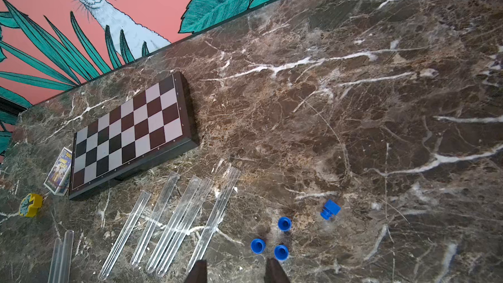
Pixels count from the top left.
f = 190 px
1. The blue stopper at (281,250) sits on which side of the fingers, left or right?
Right
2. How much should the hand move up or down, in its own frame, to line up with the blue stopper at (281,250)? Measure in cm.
10.1 centimeters down
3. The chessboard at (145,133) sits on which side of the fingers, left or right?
Left
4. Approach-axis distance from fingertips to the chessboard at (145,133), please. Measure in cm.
25.7 centimeters
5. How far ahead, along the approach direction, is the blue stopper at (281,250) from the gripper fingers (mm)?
95 millimeters
